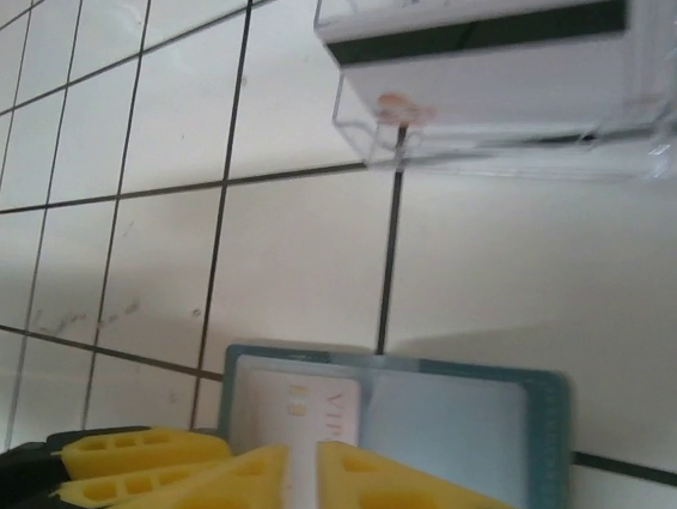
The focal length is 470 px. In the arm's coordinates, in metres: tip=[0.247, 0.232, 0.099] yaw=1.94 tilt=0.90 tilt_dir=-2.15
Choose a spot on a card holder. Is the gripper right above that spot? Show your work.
Card holder: at (438, 436)
Spot straight below the gripper: (441, 440)
Gap right in the picture: about -0.001 m
Gap up in the picture: about 0.001 m
Picture right, in the arm's axes = (cos(yaw), sin(yaw)) = (cos(1.94), sin(1.94)) = (-0.361, 0.933)
Picture up, in the arm's axes = (-sin(yaw), cos(yaw)) = (-0.933, -0.361)
Move = gap right * picture right + gap up * picture up = -0.001 * (-0.361, 0.933) + 0.001 * (-0.933, -0.361) = (-0.001, -0.001) m
Goal = tip + move = (0.247, 0.232) + (-0.001, -0.001) = (0.246, 0.231) m
Length of the move = sqrt((-0.001)^2 + (-0.001)^2) = 0.001 m
Lined up (within 0.02 m)? 0.001 < 0.02, so yes
